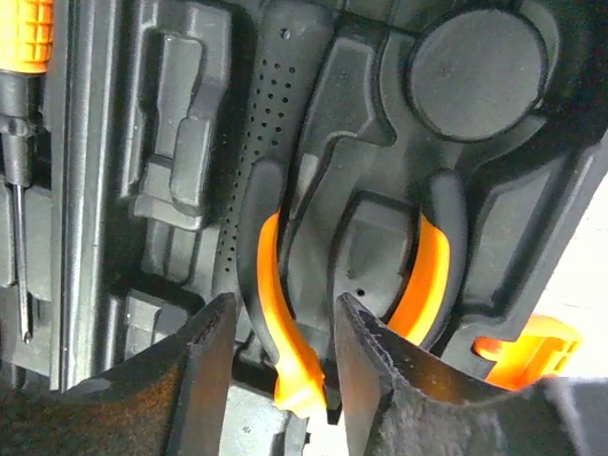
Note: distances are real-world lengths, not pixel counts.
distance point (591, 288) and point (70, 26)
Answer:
I'd say 19.4 centimeters.
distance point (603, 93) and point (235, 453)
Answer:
I'd say 18.6 centimeters.
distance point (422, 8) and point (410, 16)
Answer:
I'd say 0.4 centimeters.
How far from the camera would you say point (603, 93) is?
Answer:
About 11.6 centimeters.
